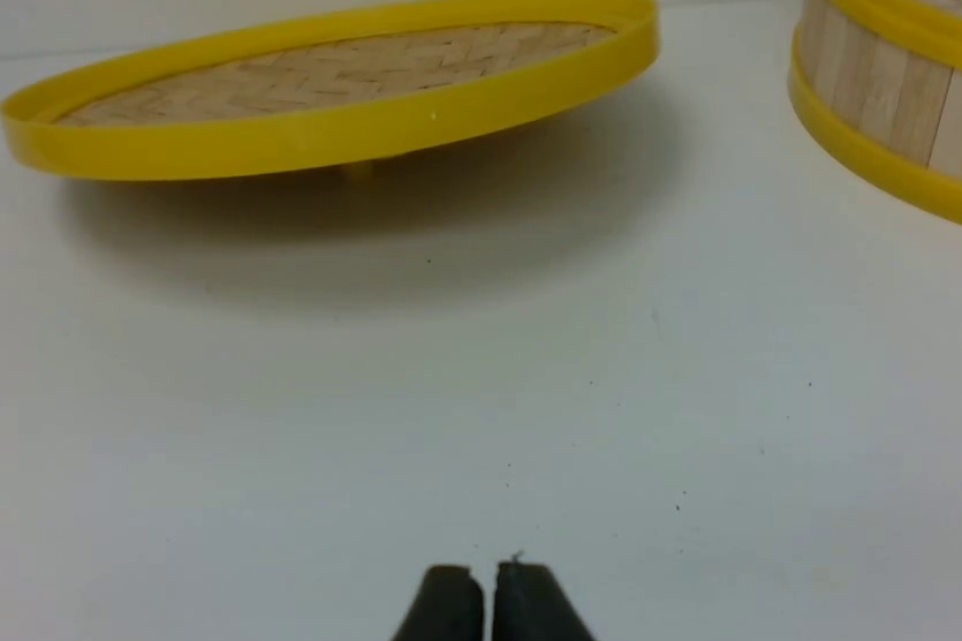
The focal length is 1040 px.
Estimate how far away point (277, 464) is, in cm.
31.4
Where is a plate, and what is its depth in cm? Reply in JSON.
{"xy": [457, 57], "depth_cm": 47.2}
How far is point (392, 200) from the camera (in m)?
0.422
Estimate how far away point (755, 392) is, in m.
0.329
